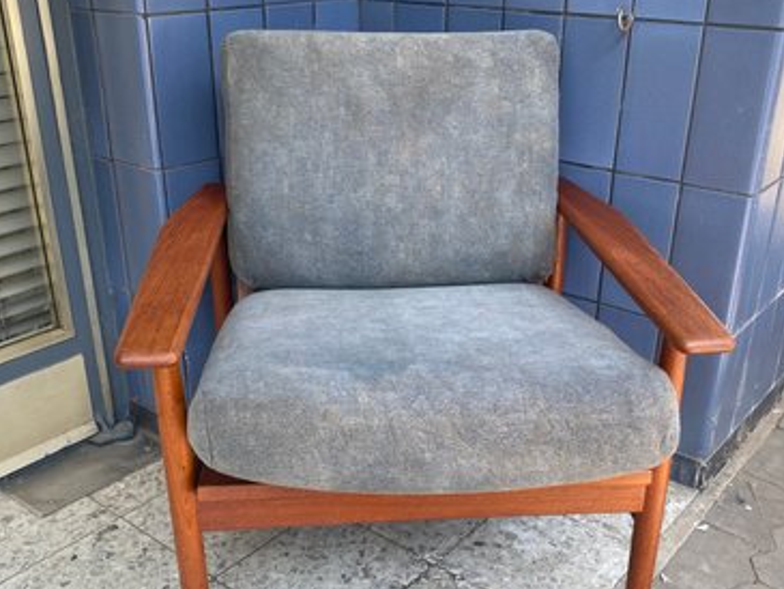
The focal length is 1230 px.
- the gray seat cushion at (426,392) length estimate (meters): 0.56
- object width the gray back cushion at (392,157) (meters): 0.48
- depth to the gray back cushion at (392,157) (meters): 1.81
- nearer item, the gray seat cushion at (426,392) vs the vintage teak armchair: gray seat cushion
